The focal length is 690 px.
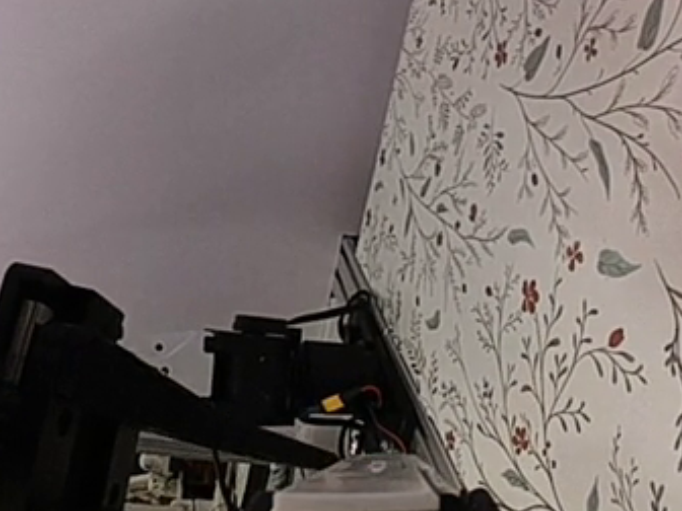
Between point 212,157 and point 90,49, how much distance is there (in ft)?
0.556

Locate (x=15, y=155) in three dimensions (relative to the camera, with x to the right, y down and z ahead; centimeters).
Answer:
(-34.5, -9.8, 67.5)

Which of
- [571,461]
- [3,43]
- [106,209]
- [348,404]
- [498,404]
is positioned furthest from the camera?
[106,209]

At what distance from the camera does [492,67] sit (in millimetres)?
436

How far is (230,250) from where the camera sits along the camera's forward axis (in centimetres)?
75.9

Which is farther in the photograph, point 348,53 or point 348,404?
point 348,53

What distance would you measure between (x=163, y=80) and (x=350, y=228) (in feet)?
0.849

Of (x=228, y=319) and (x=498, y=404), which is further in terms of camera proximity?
(x=228, y=319)

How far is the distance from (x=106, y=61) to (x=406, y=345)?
405 mm

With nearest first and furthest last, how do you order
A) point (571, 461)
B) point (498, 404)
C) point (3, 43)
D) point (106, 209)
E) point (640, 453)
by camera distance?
point (640, 453) → point (571, 461) → point (498, 404) → point (3, 43) → point (106, 209)

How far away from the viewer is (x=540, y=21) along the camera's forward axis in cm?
37.3

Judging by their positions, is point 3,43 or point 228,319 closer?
point 3,43

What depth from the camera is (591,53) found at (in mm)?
320

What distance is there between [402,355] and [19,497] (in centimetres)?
41.1

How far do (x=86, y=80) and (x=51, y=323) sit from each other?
540mm

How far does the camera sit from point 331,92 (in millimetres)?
702

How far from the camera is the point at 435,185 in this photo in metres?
0.519

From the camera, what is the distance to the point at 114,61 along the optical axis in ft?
2.146

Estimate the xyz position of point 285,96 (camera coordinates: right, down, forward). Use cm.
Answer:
(-5.8, -16.3, 69.7)

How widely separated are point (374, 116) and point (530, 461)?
1.512 feet

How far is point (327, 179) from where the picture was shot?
74.1 cm

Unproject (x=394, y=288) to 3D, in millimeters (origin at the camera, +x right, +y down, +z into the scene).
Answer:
(45, 28, 588)

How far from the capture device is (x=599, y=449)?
0.284 m
